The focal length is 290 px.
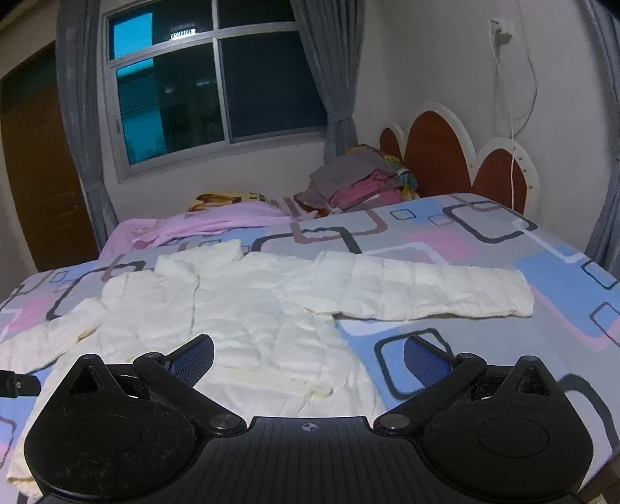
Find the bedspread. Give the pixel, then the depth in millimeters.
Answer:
[484, 240], 626 millimeters

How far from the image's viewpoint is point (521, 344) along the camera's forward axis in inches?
13.52

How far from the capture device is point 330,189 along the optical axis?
1640 mm

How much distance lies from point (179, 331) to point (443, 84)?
65.60 inches

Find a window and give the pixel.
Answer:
[217,89]

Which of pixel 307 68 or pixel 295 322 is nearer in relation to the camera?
pixel 295 322

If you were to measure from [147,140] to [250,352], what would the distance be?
2.07 metres

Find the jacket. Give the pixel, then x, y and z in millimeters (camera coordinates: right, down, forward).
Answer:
(252,310), at (-98, 69, 467)

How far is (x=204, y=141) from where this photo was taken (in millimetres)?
1854

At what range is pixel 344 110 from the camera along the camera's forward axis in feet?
6.13

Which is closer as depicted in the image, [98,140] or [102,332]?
[102,332]

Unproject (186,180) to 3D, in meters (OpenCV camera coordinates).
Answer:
(-0.898, -0.628, 1.878)

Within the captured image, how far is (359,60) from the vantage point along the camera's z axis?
1.73m

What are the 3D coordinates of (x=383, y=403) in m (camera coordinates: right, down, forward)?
(0.084, 0.159, 0.308)

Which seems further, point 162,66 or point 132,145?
point 132,145

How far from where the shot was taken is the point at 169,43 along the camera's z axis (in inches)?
55.96

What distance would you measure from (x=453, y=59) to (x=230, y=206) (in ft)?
4.45

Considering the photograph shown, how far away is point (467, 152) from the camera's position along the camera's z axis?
1170mm

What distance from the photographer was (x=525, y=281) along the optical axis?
436 millimetres

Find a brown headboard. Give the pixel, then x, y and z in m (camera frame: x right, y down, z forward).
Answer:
[457, 155], at (0.728, -0.564, 1.241)

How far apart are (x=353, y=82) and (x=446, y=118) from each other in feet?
2.95
